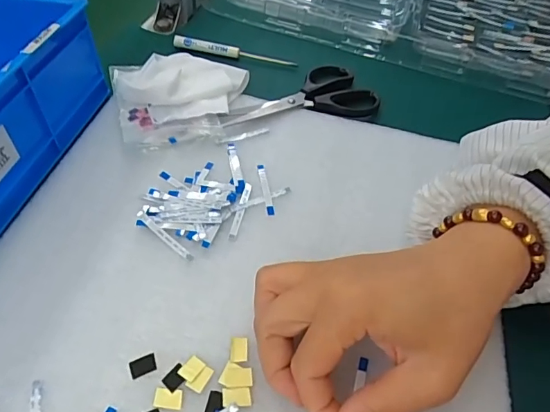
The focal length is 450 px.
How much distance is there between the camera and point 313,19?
1.656ft

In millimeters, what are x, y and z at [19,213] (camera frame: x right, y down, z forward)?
(-178, 5, 312)

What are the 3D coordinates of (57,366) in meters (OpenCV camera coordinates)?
(-0.122, 0.090, 0.254)

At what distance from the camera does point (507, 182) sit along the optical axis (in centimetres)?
26.1

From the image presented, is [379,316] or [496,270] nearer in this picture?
[379,316]

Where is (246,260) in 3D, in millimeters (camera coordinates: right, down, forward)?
(-20, 37, 308)

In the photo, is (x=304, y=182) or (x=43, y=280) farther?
(x=304, y=182)

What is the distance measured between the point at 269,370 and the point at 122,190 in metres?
0.17

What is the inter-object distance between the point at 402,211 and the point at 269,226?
10.3 centimetres

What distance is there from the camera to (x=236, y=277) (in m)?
0.30

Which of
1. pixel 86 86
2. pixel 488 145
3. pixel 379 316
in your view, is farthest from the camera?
pixel 86 86

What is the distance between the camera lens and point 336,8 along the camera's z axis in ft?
1.79

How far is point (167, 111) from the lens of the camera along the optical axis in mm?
382

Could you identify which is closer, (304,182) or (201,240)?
(201,240)

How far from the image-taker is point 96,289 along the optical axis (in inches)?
11.27

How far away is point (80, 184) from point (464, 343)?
27.3 cm

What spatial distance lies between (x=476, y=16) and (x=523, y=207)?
15.80 inches

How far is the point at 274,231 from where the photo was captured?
0.33 metres

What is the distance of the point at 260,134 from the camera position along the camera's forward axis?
15.21 inches

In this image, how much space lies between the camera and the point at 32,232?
0.30 m

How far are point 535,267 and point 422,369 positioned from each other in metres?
0.10

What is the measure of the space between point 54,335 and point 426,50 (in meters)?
0.45

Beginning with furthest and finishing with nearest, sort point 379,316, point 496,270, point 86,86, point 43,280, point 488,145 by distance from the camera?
1. point 86,86
2. point 488,145
3. point 43,280
4. point 496,270
5. point 379,316
